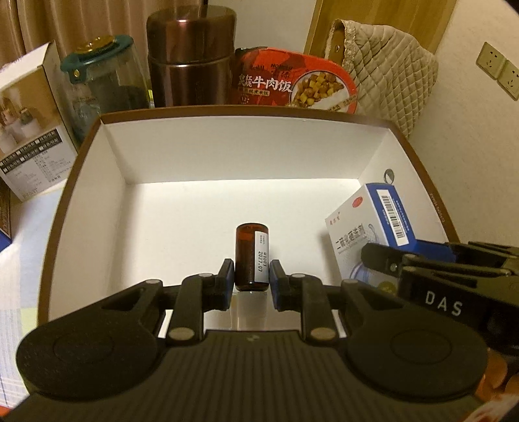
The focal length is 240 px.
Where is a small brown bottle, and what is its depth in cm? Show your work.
Location: (252, 256)
Edges: (235, 257), (269, 257)
Size in the image = 269 - 235 = 34 px
True size ≈ 2.1 cm
Distance from the camera = focal length * true size / size in the image = 240 * 2.1 / 34 = 14.8 cm
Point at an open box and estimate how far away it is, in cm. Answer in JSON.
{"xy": [227, 156], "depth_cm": 27.3}
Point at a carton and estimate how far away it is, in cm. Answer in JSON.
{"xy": [367, 224], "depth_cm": 17.0}
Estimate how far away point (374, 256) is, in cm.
15.0
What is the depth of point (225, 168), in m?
0.291
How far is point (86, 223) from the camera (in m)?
0.179
